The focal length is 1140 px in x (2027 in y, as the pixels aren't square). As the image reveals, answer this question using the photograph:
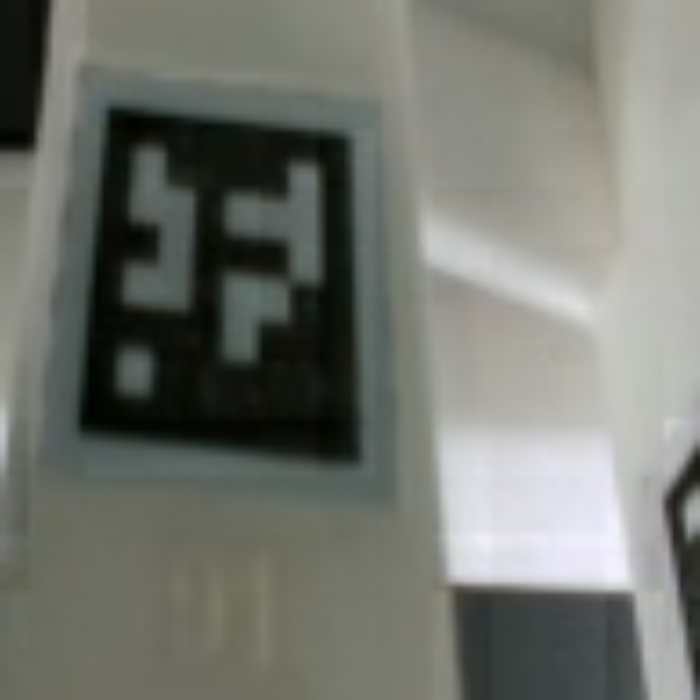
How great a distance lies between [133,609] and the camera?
0.08m

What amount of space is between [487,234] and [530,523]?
31 mm

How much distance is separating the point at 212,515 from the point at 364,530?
11mm

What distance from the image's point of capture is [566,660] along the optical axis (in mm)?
235

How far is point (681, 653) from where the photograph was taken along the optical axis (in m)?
0.12

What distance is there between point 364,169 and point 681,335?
0.05 metres

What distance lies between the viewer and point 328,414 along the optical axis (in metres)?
0.09

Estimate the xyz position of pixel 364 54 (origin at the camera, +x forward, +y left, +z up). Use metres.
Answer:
(0.103, -0.001, 0.015)

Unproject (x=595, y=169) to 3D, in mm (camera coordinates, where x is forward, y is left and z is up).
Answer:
(159, -33, 14)

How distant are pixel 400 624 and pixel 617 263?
7.9cm

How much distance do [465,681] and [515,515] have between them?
7.5 centimetres

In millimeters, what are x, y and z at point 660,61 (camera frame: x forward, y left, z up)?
(148, -38, 20)

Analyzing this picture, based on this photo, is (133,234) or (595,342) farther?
(595,342)

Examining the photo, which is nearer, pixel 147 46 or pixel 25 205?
pixel 147 46

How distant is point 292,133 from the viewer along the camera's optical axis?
97 mm

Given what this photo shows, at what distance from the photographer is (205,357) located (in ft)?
0.28

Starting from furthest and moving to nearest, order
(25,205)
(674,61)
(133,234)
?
(25,205), (674,61), (133,234)

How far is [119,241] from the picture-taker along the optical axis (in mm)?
90

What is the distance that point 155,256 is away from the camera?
0.293ft

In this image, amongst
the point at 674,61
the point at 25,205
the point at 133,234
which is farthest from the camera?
the point at 25,205

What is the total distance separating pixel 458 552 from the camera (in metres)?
0.17

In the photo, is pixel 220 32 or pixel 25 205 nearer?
pixel 220 32
